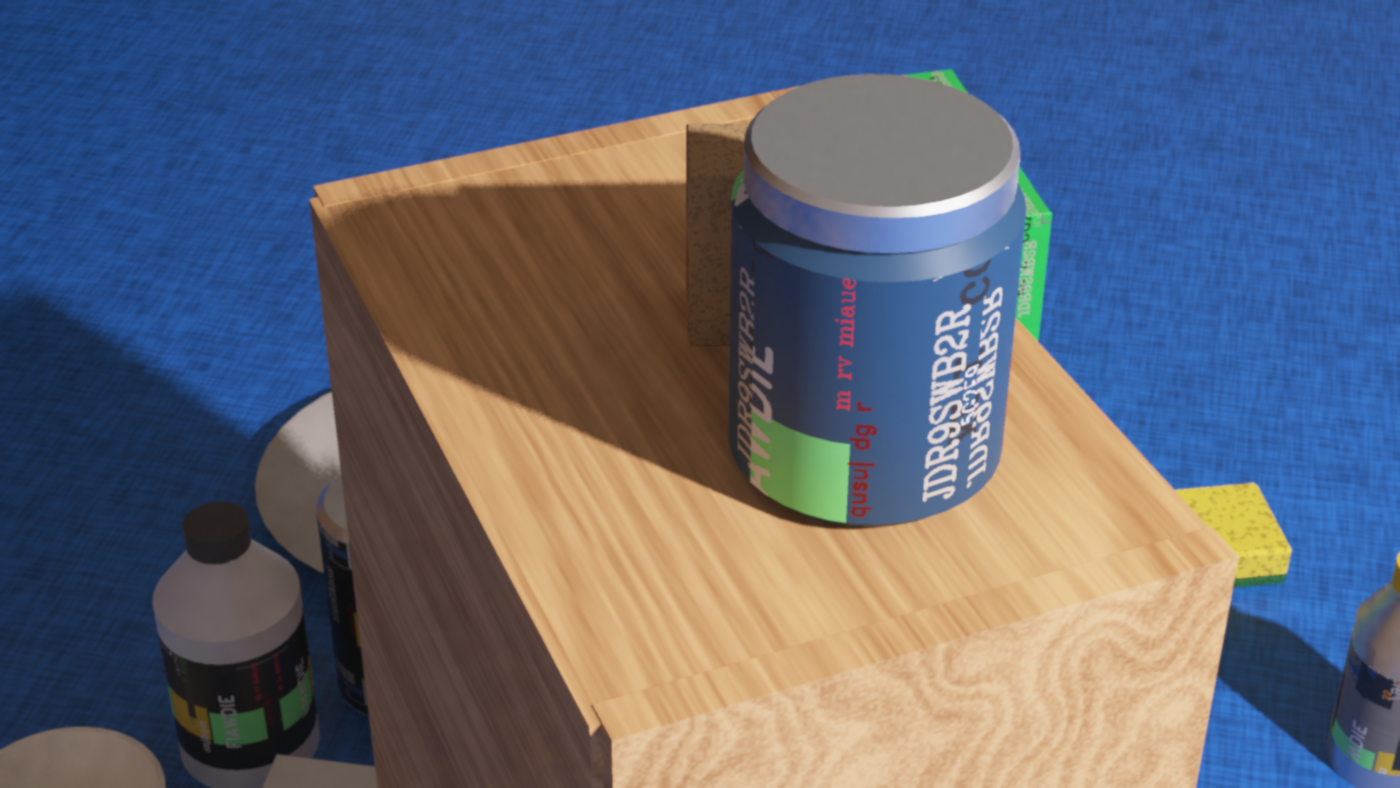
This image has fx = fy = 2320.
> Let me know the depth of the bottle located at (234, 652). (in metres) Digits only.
1.075
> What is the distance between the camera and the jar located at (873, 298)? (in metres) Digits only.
0.615
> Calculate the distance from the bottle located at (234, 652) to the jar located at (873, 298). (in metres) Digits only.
0.549
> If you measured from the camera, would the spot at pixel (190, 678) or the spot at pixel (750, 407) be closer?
spot at pixel (750, 407)
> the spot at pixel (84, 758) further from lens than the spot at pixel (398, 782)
Yes
